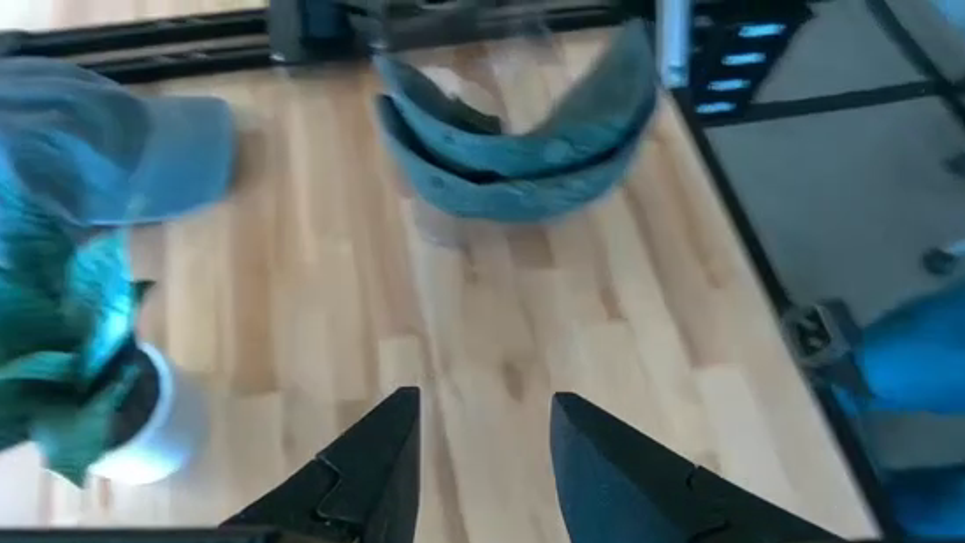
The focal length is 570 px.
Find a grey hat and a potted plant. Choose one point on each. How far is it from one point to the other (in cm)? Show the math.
Grey hat: at (43, 130), depth ≈ 47.0 cm
Potted plant: at (53, 378), depth ≈ 31.9 cm
Offset across the image ≈ 22.3 cm
Depth offset = 47.0 − 31.9 = 15.1 cm
Straight-line distance = √(offset across the image² + depth offset²) = √(22.3² + 15.1²) = 26.9 cm
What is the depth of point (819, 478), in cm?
45.8
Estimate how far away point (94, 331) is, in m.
0.321
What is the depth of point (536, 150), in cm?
37.1
